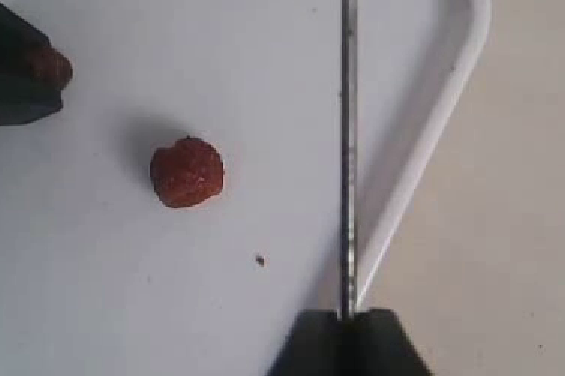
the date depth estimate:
0.249 m
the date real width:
0.024 m
